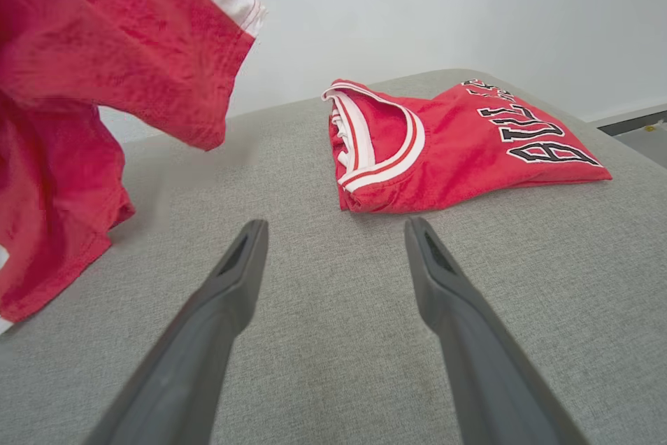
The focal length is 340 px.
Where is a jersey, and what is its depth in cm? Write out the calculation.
Pixel: (459, 145)
Edge pixels: (332, 146), (583, 145)
Size in the image = sqrt((583 - 332)^2 + (146 - 145)^2) = 251 px
Actual size ≈ 21.8 cm
Distance from the camera = focal length * actual size / size in the image = 340 * 21.8 / 251 = 29.5 cm
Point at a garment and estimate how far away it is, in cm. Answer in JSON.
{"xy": [40, 81], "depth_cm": 21.2}
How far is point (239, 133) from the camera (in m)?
0.404
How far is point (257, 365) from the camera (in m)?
0.193
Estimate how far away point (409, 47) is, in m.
0.663
